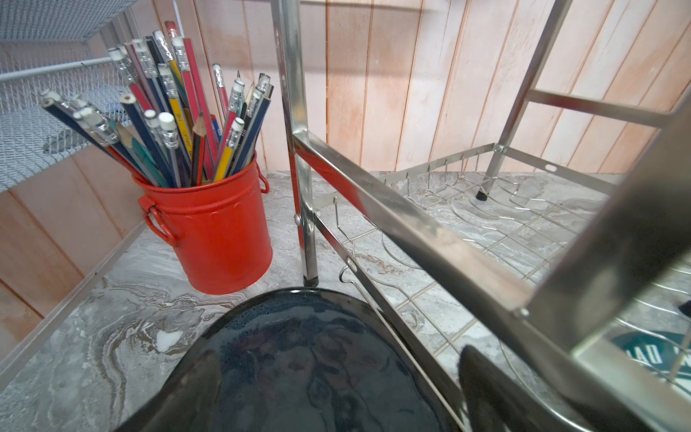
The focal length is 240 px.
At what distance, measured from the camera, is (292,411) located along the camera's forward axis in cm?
16.5

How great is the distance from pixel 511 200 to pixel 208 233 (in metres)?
0.435

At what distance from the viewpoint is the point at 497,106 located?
0.432m

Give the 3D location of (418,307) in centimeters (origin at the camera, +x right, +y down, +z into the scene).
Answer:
(7.8, 7.8, 23.7)

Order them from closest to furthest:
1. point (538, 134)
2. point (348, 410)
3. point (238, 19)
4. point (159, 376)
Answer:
1. point (348, 410)
2. point (159, 376)
3. point (238, 19)
4. point (538, 134)

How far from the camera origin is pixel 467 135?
0.458 meters

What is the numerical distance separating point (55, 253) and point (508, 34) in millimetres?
665

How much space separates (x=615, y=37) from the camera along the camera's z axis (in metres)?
0.384

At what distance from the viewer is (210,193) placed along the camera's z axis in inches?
7.26

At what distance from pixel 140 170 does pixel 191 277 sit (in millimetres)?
113

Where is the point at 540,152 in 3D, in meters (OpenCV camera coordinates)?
(0.400, -0.129, 0.479)

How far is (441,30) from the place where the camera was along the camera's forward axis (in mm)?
372

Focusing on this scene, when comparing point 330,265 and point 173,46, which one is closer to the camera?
point 173,46

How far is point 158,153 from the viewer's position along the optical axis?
15.5 cm

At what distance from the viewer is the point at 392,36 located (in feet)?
1.227

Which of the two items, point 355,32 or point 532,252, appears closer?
point 532,252

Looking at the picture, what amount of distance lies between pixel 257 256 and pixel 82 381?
6.01 inches
